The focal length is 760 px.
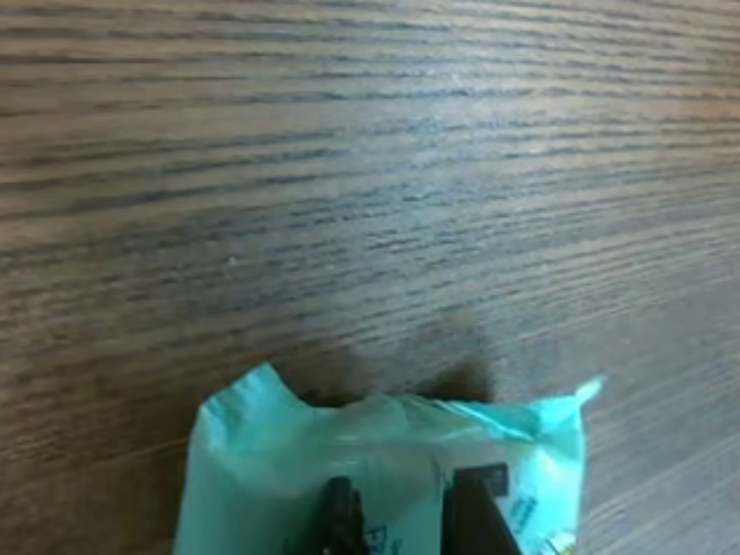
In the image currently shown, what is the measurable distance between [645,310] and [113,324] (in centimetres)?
12.3

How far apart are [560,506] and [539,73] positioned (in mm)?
78

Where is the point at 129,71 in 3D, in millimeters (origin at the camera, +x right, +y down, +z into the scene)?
(-30, -26, 96)

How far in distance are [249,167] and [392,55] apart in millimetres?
30

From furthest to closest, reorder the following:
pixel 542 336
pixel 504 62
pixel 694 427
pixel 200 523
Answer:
pixel 694 427 > pixel 542 336 > pixel 504 62 > pixel 200 523

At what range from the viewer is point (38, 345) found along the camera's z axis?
9.6 cm

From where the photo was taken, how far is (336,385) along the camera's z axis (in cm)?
12.5

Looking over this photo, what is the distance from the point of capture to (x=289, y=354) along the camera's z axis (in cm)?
11.8

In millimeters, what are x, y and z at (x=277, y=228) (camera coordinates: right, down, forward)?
(-14, -7, 113)

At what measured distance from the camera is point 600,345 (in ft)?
0.549

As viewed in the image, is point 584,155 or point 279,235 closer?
point 279,235

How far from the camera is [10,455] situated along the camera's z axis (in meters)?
0.097

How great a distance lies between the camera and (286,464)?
0.100 metres

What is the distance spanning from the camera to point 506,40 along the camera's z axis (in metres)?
0.133

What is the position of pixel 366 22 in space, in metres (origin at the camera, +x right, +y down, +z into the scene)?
(0.000, -0.039, 0.115)

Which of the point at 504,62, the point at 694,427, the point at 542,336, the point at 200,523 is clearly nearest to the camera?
the point at 200,523

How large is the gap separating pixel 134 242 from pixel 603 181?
3.87 inches

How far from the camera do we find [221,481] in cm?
9.7

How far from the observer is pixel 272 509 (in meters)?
0.097

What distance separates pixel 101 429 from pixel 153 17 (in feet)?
0.177

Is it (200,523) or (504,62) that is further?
(504,62)

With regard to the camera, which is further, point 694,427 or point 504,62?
point 694,427
